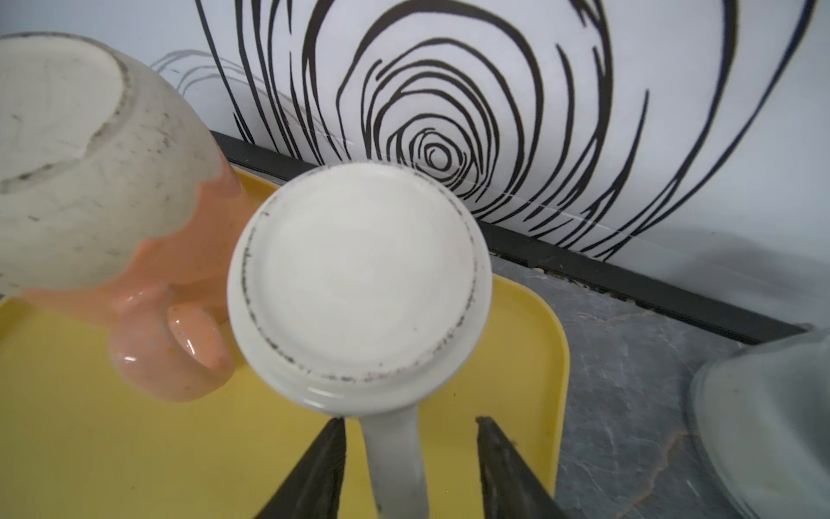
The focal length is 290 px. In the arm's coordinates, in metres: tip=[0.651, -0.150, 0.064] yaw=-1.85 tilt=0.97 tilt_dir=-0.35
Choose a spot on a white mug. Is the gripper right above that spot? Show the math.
White mug: at (361, 276)
Where the gripper would land: (409, 432)
Offset right in the picture ≈ -0.017 m
Offset up in the picture ≈ 0.038 m
Picture right, in the arm's axes = (cos(yaw), sin(yaw)) = (cos(-1.85), sin(-1.85)) = (-0.276, -0.961)
Picture up, in the arm's axes = (-sin(yaw), cos(yaw)) = (0.961, -0.276)
Move = offset right * picture right + offset up * picture up = -0.017 * (-0.276, -0.961) + 0.038 * (0.961, -0.276) = (0.041, 0.006) m
Target = tip + move = (0.651, -0.150) + (0.041, 0.006) = (0.692, -0.144) m
Length of the move = sqrt(0.041^2 + 0.006^2) = 0.041 m
Lined up (within 0.02 m)? 0.041 >= 0.02, so no
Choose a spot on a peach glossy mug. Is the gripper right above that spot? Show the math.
Peach glossy mug: at (128, 208)
Where the gripper would land: (409, 432)
Offset right in the picture ≈ -0.090 m
Offset up in the picture ≈ 0.057 m
Picture right, in the arm's axes = (cos(yaw), sin(yaw)) = (cos(-1.85), sin(-1.85)) = (-0.276, -0.961)
Picture up, in the arm's axes = (-sin(yaw), cos(yaw)) = (0.961, -0.276)
Move = offset right * picture right + offset up * picture up = -0.090 * (-0.276, -0.961) + 0.057 * (0.961, -0.276) = (0.080, 0.071) m
Target = tip + move = (0.651, -0.150) + (0.080, 0.071) = (0.731, -0.079) m
Length of the move = sqrt(0.080^2 + 0.071^2) = 0.107 m
Lined up (within 0.02 m)? 0.107 >= 0.02, so no
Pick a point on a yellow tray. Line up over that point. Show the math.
Yellow tray: at (108, 453)
Where the gripper would land: (409, 432)
Offset right in the picture ≈ -0.127 m
Offset up in the picture ≈ -0.006 m
Picture right, in the arm's axes = (cos(yaw), sin(yaw)) = (cos(-1.85), sin(-1.85)) = (-0.276, -0.961)
Picture up, in the arm's axes = (-sin(yaw), cos(yaw)) = (0.961, -0.276)
Move = offset right * picture right + offset up * picture up = -0.127 * (-0.276, -0.961) + (-0.006) * (0.961, -0.276) = (0.029, 0.124) m
Target = tip + move = (0.651, -0.150) + (0.029, 0.124) = (0.680, -0.026) m
Length of the move = sqrt(0.029^2 + 0.124^2) = 0.127 m
Already lined up (within 0.02 m)? 0.127 >= 0.02, so no
